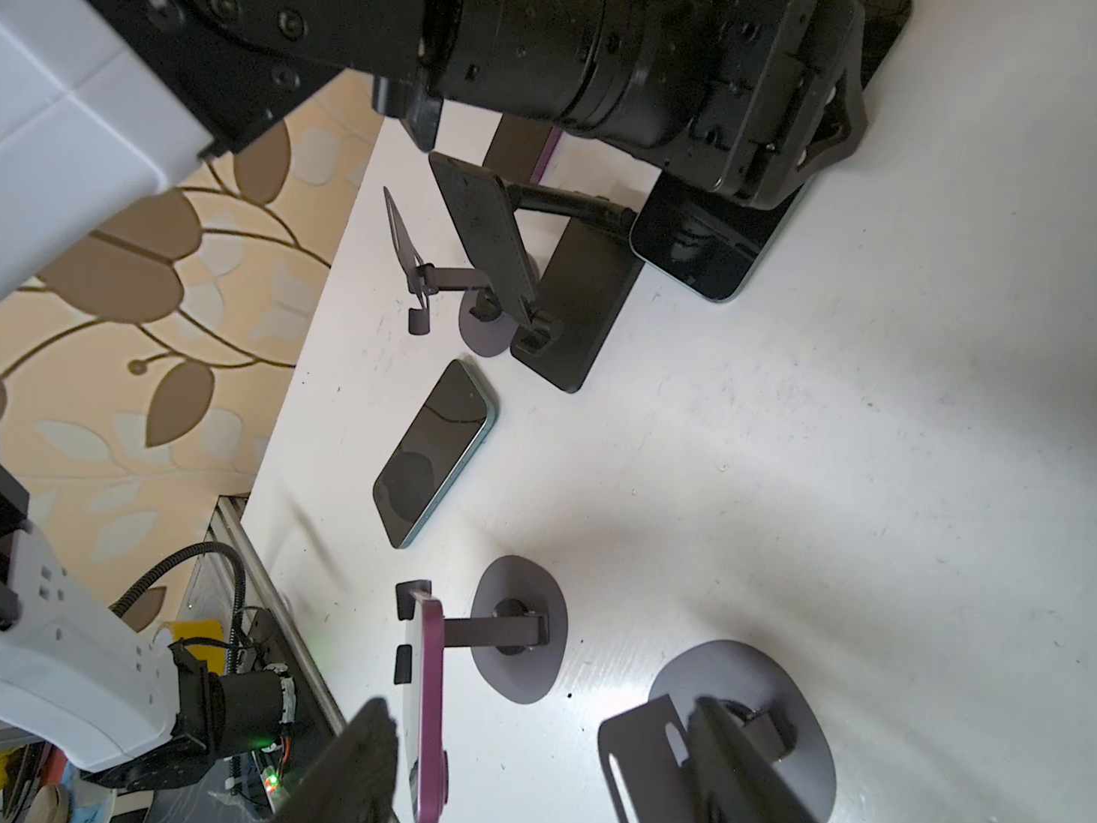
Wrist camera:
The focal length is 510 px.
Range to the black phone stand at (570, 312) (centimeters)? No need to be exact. 34 centimeters or so.
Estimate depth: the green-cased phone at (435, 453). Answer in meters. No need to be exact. About 0.40 meters.
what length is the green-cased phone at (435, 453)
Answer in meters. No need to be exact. Around 0.15 meters long.
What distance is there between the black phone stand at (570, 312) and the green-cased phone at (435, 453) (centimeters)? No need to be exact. ~15 centimeters
